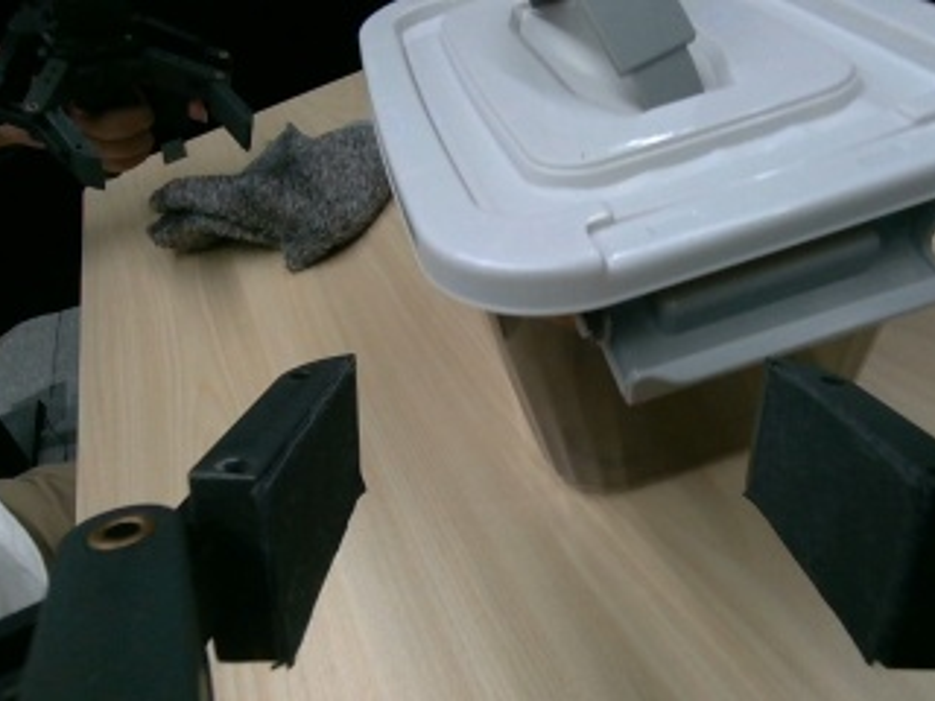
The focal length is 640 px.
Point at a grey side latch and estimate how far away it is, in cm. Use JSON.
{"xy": [778, 299], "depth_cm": 15.9}
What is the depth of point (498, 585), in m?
0.232
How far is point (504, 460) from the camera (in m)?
0.271
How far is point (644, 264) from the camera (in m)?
0.141
